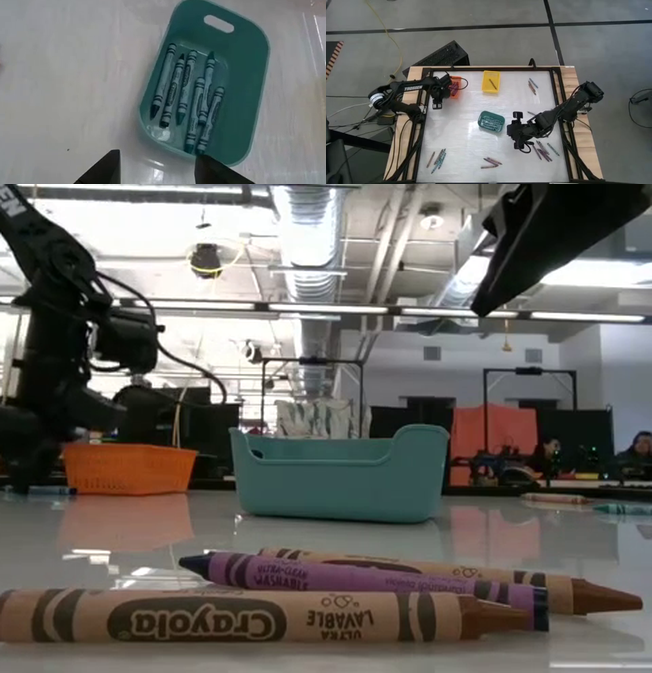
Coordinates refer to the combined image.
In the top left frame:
| shift to point the fingers at the green basket at column 208, row 85 | 7 cm right, then 0 cm up |
| depth of the green basket at column 208, row 85 | 27 cm |
